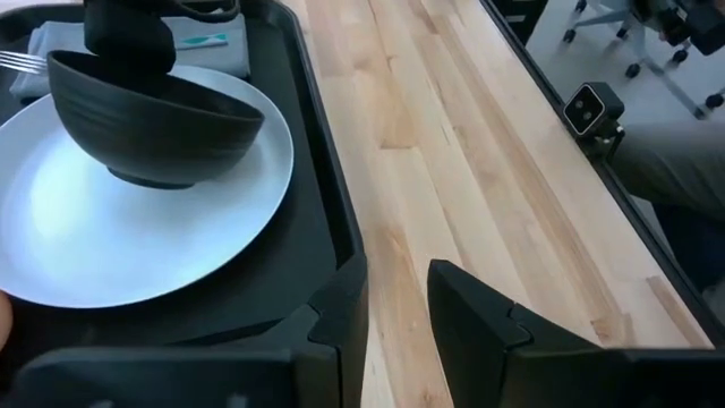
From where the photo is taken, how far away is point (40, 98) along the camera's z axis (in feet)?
1.243

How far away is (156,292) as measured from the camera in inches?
10.37

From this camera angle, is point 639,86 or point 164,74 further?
point 639,86

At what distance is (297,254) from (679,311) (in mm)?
335

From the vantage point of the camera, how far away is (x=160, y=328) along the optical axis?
0.876ft

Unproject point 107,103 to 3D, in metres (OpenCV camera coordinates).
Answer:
(-0.156, -0.062, 0.219)

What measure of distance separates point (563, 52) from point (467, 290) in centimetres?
218.1

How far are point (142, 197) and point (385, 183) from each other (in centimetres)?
21.9

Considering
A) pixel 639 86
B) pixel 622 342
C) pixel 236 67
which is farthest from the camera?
pixel 639 86

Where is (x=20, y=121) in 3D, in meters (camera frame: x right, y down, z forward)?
(-0.319, -0.078, 0.336)

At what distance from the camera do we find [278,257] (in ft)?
1.003

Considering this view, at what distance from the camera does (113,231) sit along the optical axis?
0.301 meters

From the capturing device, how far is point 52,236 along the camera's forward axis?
0.292 m

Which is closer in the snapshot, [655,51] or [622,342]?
[622,342]

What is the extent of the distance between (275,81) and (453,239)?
0.879ft

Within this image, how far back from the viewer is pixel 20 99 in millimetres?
372

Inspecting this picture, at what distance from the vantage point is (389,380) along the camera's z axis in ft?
0.870

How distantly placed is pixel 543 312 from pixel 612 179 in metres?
0.186

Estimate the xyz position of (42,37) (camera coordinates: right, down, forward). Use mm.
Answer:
(-370, -193, 417)

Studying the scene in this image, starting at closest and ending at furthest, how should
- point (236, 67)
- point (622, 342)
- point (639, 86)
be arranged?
point (622, 342) < point (236, 67) < point (639, 86)

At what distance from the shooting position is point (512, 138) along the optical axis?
40.9cm

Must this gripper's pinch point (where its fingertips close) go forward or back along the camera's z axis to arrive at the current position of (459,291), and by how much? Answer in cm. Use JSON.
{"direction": "back", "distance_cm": 2.9}

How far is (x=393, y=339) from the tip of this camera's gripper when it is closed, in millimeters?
190

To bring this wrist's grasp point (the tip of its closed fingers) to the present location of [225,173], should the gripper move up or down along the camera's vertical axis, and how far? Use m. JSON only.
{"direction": "up", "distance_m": 0.049}

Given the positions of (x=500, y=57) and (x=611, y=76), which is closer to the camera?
(x=500, y=57)

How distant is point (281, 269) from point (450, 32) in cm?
40.7

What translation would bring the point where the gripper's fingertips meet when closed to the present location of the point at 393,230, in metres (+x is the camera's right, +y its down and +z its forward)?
(0.015, 0.003, 0.221)
